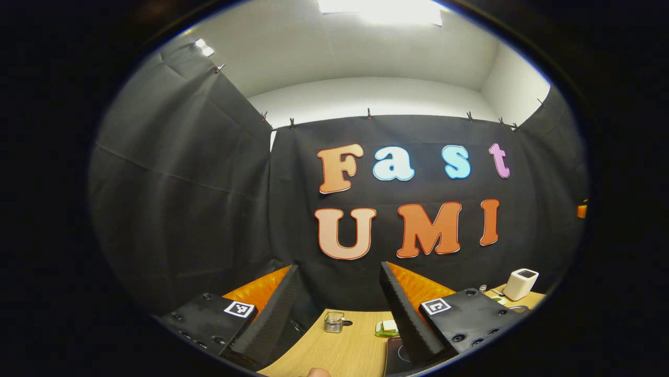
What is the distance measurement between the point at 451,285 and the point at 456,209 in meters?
0.446

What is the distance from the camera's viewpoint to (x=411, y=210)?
713 mm

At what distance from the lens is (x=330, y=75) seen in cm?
154.3

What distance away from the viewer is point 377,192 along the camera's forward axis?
31.27 inches

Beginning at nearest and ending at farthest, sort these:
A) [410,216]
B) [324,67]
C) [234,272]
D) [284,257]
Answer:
[234,272] < [410,216] < [284,257] < [324,67]

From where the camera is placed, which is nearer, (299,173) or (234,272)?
(234,272)

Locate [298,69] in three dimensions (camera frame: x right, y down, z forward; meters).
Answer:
(-0.421, -1.593, 1.404)

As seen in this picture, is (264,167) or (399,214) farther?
(264,167)

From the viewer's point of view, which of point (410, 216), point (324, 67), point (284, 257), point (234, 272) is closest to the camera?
point (234, 272)

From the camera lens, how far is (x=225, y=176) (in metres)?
0.586

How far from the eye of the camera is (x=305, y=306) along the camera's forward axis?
2.315 ft

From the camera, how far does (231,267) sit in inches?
20.74

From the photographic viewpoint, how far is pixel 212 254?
450 mm

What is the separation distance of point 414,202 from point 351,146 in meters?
0.489

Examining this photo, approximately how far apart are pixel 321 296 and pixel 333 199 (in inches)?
24.17

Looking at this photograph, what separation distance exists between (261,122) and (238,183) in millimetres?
489

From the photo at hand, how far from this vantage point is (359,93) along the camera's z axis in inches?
56.81

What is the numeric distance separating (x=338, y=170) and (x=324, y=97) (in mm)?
1165

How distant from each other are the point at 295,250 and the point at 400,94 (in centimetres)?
183.0

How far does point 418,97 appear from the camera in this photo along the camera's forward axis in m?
1.321

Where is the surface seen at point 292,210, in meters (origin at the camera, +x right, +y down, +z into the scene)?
(-0.233, 0.116, 0.895)

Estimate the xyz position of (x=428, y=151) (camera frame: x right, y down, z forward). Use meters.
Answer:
(0.504, -0.247, 0.774)

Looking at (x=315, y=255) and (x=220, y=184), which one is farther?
(x=315, y=255)
